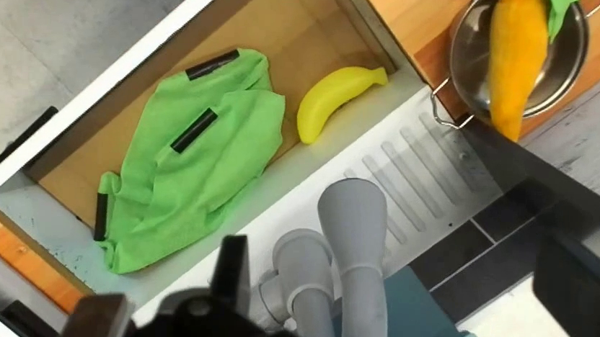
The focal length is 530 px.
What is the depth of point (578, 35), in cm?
36.9
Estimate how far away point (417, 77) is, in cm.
42.6
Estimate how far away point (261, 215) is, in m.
0.441
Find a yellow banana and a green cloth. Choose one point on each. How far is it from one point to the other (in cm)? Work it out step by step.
Yellow banana: at (345, 83), depth ≈ 48.1 cm
Green cloth: at (171, 191), depth ≈ 49.9 cm
Gap in the image plane ≈ 18.9 cm
Depth gap = 49.9 - 48.1 = 1.8 cm
Straight-line distance = sqrt(gap in the image plane^2 + depth gap^2) = sqrt(18.9^2 + 1.8^2) = 19.0 cm
